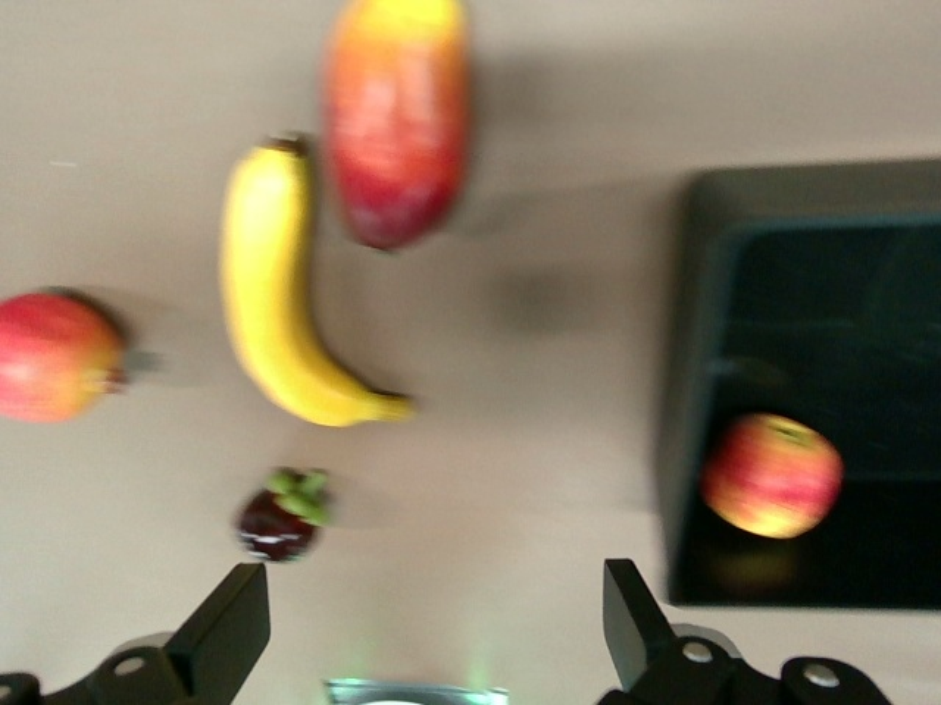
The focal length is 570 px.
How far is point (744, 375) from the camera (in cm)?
36.2
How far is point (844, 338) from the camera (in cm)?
34.2
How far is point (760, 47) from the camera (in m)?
0.264
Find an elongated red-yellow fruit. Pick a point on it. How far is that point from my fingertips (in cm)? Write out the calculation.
Where the fingertips would meet: at (439, 574), depth ≈ 16.4 cm
Elongated red-yellow fruit: at (397, 62), depth ≈ 23.5 cm
Ahead = object depth - fingertip depth = 23.5 - 16.4 = 7.1 cm
Right of the fingertips ≈ -2.2 cm
Down from the fingertips ≈ -18.5 cm
Total distance = √(ahead² + right² + down²) = √(7.1² + (-2.2)² + (-18.5)²) = 19.9 cm
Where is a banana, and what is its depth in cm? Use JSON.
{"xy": [269, 197], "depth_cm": 28.8}
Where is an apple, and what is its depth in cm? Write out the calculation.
Location: (772, 476)
Edge pixels: (742, 528), (803, 426)
Span in the image = √((803 - 742)² + (528 - 426)²) = 119 px
True span ≈ 7.3 cm
Distance = focal length · true span / span in the image = 570 · 7.3 / 119 = 35.0 cm
